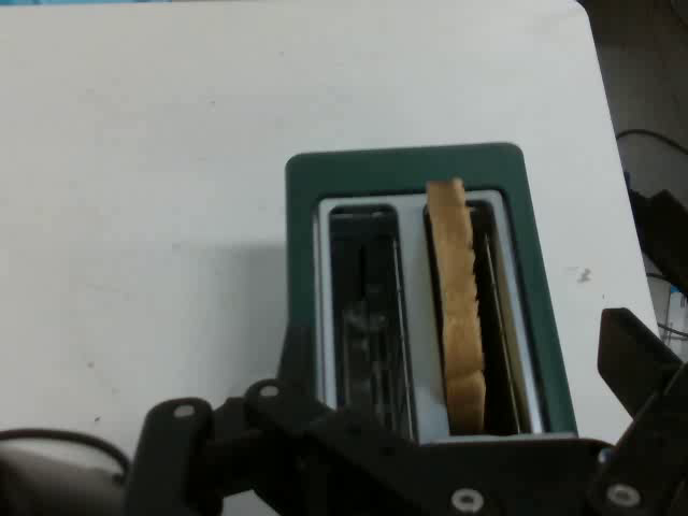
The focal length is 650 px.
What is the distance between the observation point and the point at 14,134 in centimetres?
55.9

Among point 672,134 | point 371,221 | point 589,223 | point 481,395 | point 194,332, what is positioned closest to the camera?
point 481,395

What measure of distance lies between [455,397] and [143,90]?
0.428 m

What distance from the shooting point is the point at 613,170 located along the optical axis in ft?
1.742

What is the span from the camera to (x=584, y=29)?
600mm

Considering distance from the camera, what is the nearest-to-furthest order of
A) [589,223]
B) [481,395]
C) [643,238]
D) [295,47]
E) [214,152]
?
[481,395] → [589,223] → [214,152] → [295,47] → [643,238]

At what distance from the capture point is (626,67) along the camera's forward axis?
1343mm

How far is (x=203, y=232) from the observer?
512mm

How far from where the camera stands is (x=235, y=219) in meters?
0.516

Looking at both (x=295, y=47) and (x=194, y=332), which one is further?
(x=295, y=47)

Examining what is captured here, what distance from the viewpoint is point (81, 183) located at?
21.07 inches

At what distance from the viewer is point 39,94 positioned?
577 millimetres

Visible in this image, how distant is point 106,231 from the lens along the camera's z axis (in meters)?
0.514

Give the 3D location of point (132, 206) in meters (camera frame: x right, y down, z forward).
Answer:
(-0.170, -0.040, 0.524)

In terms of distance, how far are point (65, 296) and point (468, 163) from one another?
1.059 feet

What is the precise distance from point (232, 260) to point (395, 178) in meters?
0.205

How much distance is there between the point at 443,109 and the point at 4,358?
39.6cm

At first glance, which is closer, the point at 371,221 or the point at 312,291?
the point at 312,291

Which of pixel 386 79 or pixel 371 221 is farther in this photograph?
pixel 386 79

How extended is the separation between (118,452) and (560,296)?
0.326 metres

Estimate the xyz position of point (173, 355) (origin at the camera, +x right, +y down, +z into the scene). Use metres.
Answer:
(-0.122, 0.070, 0.466)

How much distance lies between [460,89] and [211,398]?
335 millimetres

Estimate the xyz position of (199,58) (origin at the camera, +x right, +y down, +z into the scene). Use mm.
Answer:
(-132, -180, 594)
